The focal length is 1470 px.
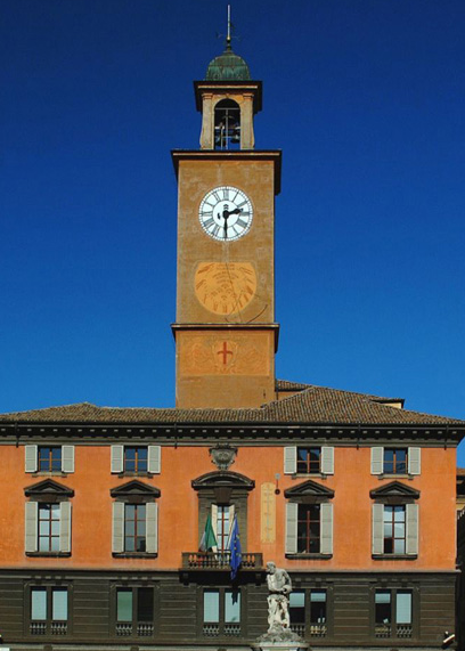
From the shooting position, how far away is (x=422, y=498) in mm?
73759

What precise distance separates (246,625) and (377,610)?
658cm

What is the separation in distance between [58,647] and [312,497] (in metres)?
14.7

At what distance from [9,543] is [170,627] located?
9126 mm

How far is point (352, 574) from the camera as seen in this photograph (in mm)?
72798

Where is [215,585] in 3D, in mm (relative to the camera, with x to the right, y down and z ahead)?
(-826, 12993, 73048)

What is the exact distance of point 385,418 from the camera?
74.8m

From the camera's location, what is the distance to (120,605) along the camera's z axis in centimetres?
7318

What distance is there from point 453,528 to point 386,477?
4155mm

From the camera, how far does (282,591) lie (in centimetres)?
6428

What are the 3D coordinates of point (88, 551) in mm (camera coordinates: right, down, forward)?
(-7238, 11331, 73337)

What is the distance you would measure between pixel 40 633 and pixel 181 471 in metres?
10.7

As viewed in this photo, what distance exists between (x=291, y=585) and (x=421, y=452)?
1073cm

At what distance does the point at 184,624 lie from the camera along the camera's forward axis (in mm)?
72693

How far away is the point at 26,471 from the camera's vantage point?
74.5m

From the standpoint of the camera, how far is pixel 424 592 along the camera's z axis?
7281cm

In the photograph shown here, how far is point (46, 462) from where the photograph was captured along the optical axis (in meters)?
74.9

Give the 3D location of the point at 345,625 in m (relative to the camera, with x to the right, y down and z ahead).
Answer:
(5.62, 14.85, 72.38)
